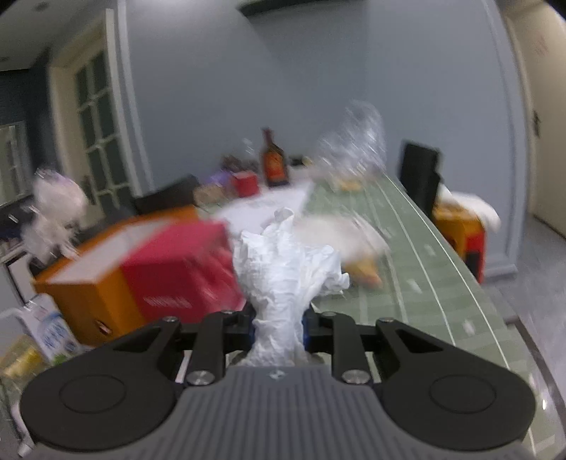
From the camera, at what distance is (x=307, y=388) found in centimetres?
5.2

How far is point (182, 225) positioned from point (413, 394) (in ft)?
1.220

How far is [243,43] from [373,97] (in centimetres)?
65.6

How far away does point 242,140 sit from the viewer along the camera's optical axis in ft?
3.930

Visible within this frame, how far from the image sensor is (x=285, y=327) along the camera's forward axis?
0.319 feet

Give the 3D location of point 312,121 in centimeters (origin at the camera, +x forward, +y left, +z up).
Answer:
(110.4, -15.0, 52.2)

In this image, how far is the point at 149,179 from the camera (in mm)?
1394

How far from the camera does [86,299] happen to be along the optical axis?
0.862ft

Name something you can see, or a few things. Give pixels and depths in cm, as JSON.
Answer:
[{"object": "green table", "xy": [407, 265], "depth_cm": 36.5}, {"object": "crumpled white paper tissue", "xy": [283, 258], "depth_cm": 11.9}]

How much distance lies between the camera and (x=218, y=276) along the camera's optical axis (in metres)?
0.321

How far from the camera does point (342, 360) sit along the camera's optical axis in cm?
6.4

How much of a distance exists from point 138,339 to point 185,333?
0.69 inches

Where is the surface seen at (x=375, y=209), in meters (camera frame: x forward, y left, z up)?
(0.615, -0.236, 0.070)

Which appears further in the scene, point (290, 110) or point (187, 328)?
point (290, 110)

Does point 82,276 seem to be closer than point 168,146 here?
Yes

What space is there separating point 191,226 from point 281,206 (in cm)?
47.5

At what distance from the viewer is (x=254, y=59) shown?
1.027 metres

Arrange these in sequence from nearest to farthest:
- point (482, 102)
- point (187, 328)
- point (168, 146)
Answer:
point (187, 328)
point (482, 102)
point (168, 146)
